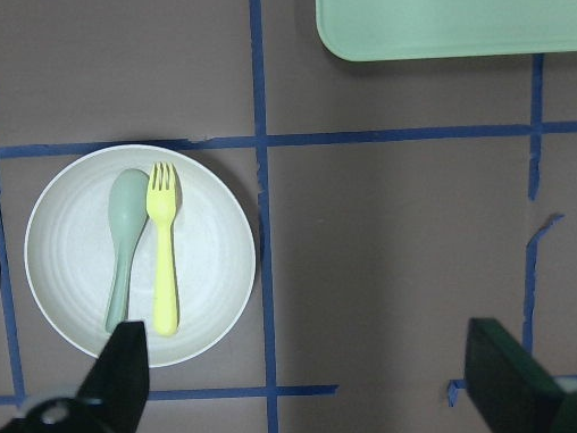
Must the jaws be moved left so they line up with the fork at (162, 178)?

Yes.

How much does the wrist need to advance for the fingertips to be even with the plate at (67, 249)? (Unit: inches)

11.9 in.

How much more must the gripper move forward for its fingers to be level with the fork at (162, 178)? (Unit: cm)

29.8 cm.

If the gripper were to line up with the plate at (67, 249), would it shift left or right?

Left.

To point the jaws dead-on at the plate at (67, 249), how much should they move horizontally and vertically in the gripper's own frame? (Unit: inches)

Left 7.7 in, then down 2.6 in.

